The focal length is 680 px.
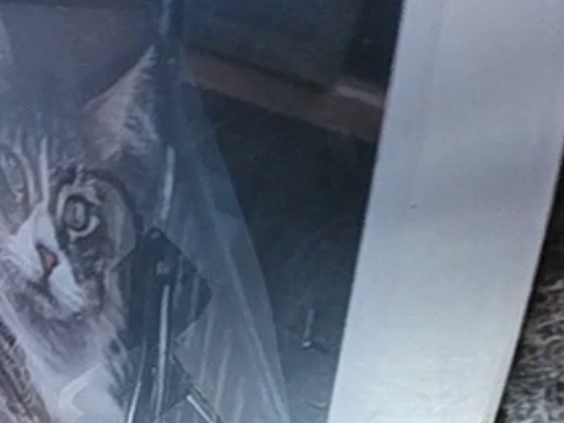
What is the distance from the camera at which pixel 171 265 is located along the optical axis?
16.4 cm

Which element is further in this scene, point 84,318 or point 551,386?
point 84,318

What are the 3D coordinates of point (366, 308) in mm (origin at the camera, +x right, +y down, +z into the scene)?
(16, 19, 133)

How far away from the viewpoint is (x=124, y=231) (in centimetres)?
17.2

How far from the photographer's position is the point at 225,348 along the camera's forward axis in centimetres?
15.8

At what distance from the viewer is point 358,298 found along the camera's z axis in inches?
5.25

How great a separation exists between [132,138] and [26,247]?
2.61 inches

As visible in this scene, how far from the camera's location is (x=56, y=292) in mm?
200

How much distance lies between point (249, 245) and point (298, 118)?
3.1cm

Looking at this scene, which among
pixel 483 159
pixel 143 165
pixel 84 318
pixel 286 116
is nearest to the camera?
pixel 483 159

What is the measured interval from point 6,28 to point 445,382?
16.4 centimetres

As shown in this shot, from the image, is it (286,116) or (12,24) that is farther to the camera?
(12,24)

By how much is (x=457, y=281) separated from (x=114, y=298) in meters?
0.098

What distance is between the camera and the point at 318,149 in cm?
13.4

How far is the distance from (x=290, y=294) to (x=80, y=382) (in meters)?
0.093

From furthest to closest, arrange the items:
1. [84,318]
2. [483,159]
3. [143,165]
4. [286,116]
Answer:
[84,318] → [143,165] → [286,116] → [483,159]

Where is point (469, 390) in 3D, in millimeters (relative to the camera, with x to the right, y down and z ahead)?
(35, 34, 122)

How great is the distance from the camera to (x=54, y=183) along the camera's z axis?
19.0 centimetres

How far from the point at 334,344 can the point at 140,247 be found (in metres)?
0.059

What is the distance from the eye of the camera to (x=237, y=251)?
15.1cm

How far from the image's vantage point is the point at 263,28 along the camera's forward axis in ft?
0.449

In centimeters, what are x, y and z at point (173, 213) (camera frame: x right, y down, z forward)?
(-2.6, 0.1, 16.1)

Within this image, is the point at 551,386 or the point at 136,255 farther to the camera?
the point at 136,255
